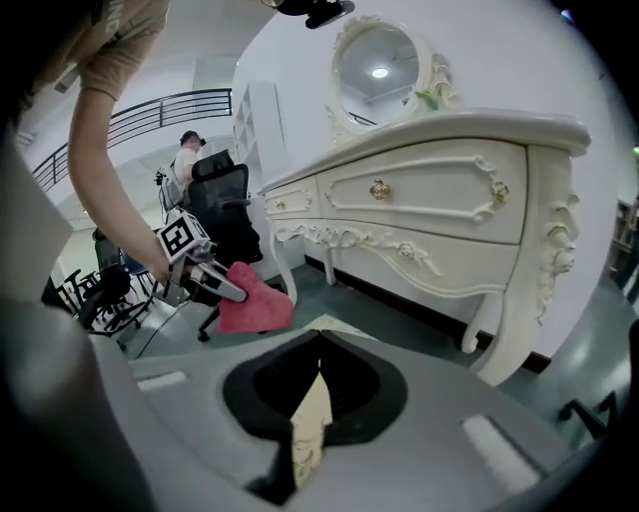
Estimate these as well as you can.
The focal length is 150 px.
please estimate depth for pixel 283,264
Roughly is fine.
About 87 centimetres
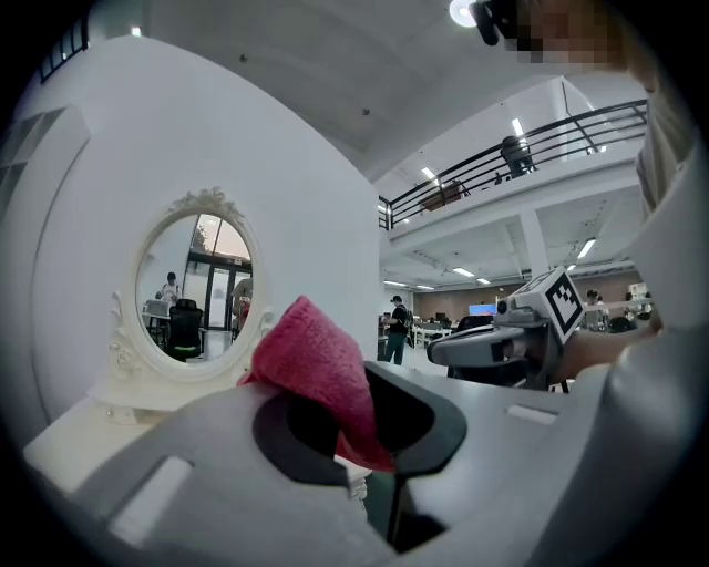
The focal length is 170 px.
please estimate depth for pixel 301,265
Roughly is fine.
About 79 centimetres
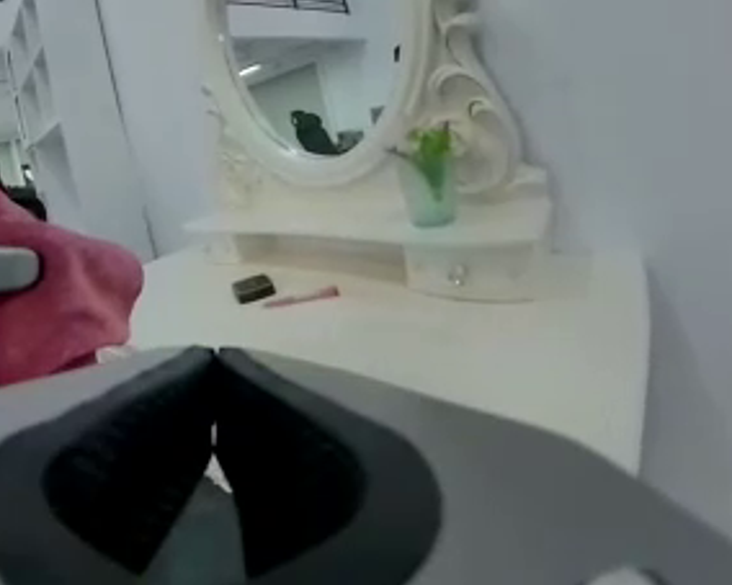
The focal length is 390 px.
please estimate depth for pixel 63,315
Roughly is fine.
About 19 centimetres
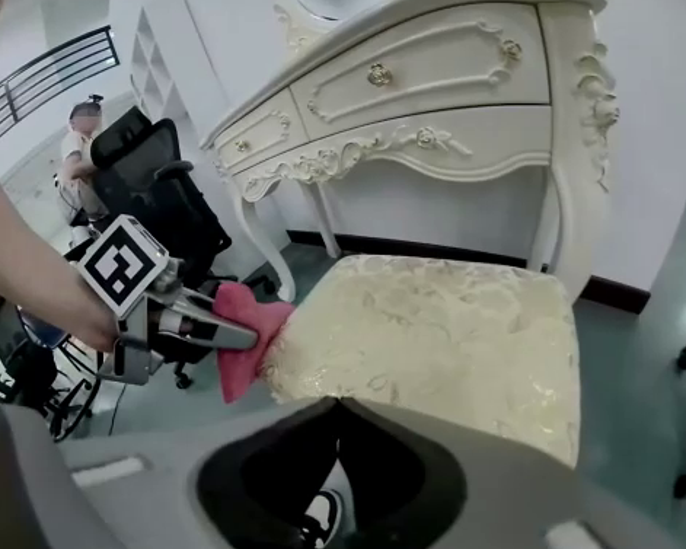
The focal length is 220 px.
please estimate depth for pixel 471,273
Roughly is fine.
About 26 centimetres
